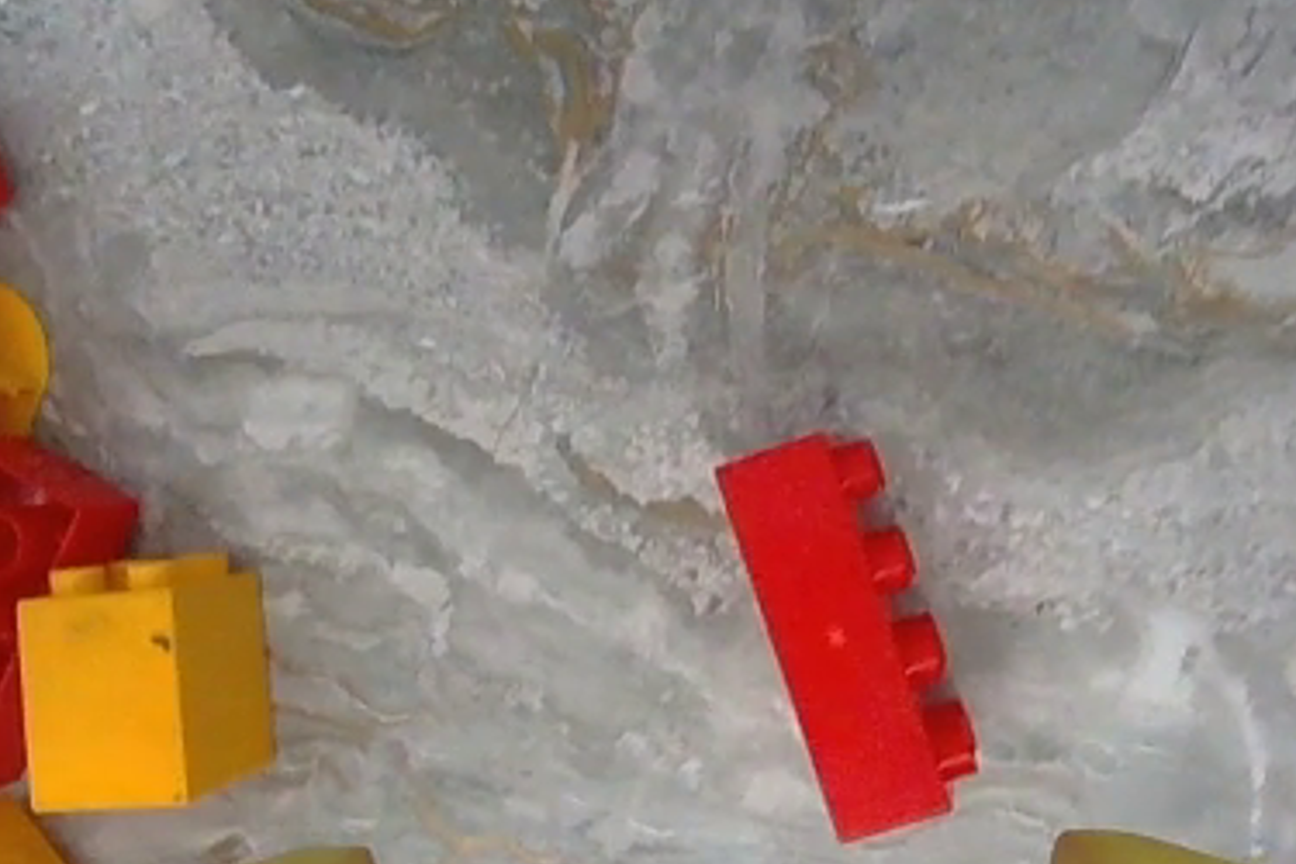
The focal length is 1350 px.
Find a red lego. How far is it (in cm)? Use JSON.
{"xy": [862, 668], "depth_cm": 21.4}
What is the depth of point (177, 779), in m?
0.235
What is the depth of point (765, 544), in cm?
21.8
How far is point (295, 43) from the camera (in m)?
0.271
